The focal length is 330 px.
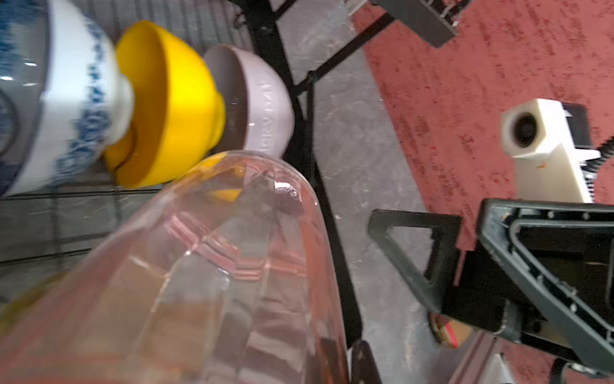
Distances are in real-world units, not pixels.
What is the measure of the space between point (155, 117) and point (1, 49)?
0.359ft

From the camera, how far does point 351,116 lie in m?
0.58

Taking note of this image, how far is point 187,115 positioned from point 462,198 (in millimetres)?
605

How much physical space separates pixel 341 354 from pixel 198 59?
22.4cm

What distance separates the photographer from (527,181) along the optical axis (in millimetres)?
214

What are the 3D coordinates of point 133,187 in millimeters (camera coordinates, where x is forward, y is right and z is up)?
(249, -119, 4)

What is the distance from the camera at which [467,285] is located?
21.6 cm

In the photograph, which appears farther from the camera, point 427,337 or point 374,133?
point 374,133

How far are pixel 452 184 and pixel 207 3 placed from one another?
54.6 cm

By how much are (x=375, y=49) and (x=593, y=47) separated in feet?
1.39

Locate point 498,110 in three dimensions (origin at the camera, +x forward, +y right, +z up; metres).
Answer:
(0.603, 0.370, 0.146)

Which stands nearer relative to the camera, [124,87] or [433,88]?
[124,87]

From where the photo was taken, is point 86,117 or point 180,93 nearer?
point 86,117

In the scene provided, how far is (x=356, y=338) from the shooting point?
0.32 meters

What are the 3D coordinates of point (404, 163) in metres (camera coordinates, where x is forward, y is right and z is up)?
(0.659, 0.199, 0.055)

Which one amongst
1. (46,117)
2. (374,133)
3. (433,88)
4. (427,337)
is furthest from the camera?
(433,88)

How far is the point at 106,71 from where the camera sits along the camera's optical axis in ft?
0.64

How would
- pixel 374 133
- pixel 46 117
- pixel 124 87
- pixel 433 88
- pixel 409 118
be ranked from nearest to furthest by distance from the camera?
pixel 46 117, pixel 124 87, pixel 374 133, pixel 433 88, pixel 409 118

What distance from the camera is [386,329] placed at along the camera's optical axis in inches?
17.79

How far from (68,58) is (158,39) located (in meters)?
0.06

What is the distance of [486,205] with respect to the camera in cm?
12.4

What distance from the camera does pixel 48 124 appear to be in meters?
0.17

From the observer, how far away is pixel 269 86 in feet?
0.87
